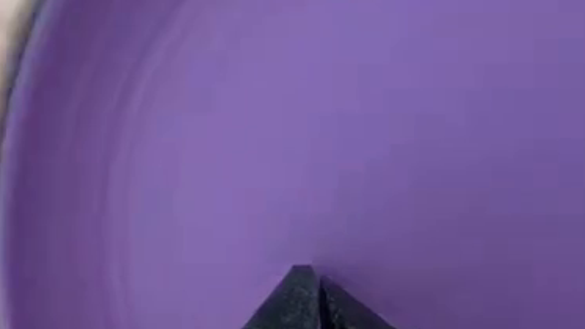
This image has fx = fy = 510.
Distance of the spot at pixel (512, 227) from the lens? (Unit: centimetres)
11cm.
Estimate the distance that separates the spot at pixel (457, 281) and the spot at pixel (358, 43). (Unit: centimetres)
6cm.
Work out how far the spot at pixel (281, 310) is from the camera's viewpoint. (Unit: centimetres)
8cm.
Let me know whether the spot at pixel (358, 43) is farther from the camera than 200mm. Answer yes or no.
No.
